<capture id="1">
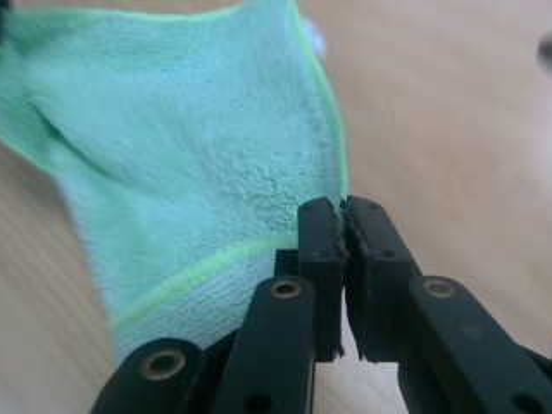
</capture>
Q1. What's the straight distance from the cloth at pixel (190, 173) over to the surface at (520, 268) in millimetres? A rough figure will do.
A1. 182

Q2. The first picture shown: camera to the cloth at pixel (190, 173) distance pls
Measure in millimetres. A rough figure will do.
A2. 204

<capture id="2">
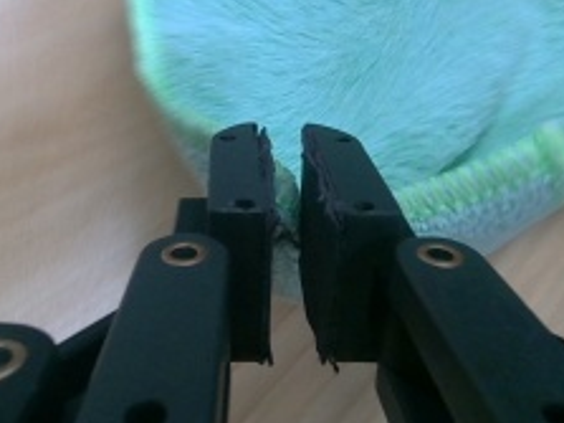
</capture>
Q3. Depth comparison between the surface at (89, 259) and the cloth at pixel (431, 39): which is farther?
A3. cloth at pixel (431, 39)

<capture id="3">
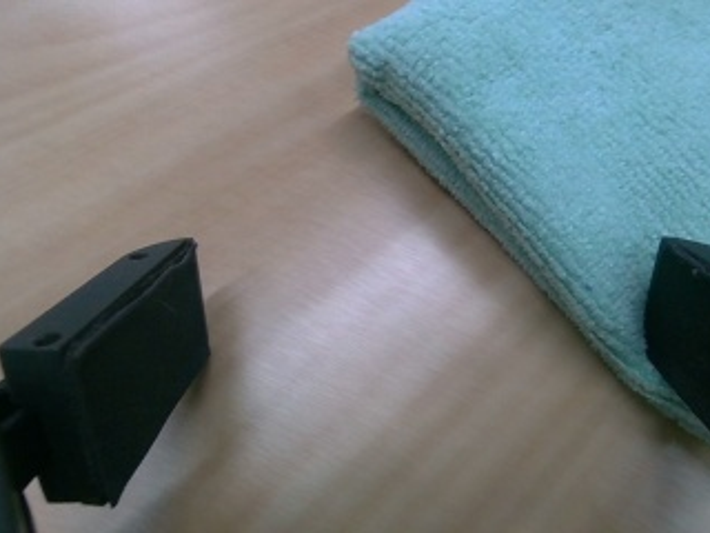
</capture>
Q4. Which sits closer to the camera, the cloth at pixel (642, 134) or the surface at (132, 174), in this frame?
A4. cloth at pixel (642, 134)

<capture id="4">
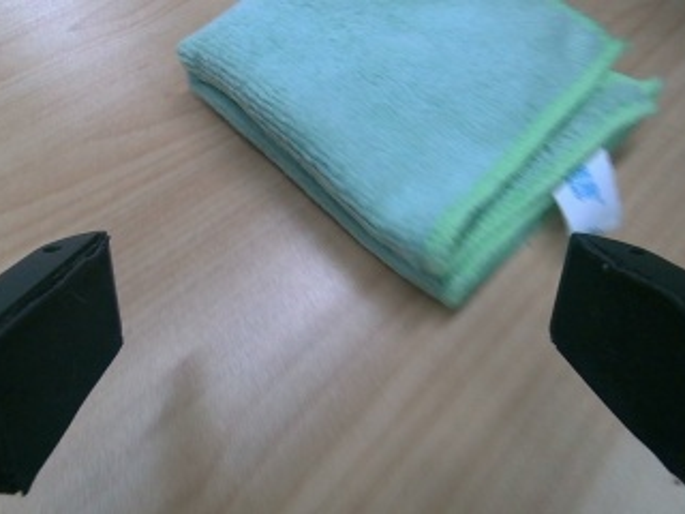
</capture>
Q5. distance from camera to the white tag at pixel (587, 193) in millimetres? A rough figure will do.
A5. 149

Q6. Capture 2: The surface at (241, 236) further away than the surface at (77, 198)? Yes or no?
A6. No

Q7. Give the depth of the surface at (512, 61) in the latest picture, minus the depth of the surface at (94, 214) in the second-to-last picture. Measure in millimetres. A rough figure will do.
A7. 54

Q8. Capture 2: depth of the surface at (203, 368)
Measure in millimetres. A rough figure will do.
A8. 59

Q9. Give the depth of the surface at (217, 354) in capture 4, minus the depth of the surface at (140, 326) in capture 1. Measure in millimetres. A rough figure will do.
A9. -46

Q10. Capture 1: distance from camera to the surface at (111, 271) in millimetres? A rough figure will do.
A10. 191

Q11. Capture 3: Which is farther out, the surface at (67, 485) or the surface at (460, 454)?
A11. surface at (460, 454)

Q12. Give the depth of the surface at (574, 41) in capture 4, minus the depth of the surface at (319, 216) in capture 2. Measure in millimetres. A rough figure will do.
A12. 84

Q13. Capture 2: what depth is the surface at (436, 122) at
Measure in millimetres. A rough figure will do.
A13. 185

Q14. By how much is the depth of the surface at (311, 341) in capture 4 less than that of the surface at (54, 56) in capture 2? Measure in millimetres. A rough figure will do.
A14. 68

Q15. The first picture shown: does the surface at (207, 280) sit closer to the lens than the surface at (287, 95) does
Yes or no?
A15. Yes

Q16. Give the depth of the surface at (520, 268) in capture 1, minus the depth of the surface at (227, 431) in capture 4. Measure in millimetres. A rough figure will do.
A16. 67

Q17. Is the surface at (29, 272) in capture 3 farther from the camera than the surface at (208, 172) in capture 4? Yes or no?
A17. No

